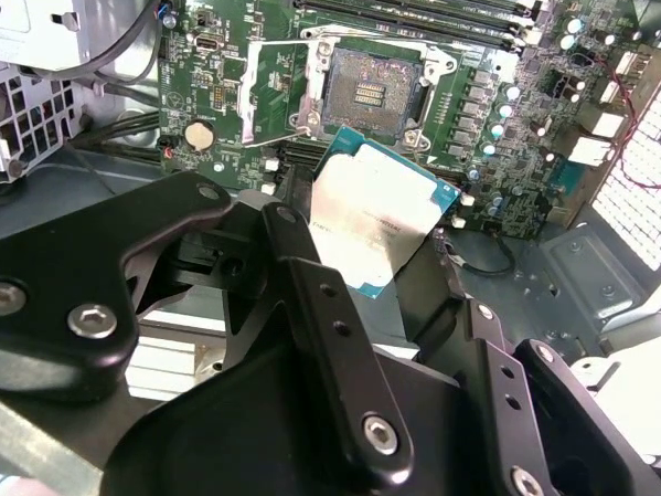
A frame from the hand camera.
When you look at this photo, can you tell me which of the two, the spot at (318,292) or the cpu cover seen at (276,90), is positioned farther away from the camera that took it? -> The cpu cover seen at (276,90).
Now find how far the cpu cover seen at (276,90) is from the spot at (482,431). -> Around 268 mm.
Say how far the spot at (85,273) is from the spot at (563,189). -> Around 336 mm.
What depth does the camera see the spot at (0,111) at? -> Around 237 mm.
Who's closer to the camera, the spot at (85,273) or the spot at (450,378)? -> The spot at (85,273).
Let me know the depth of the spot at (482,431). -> Around 77 mm.
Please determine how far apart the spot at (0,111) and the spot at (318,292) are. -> Around 250 mm.
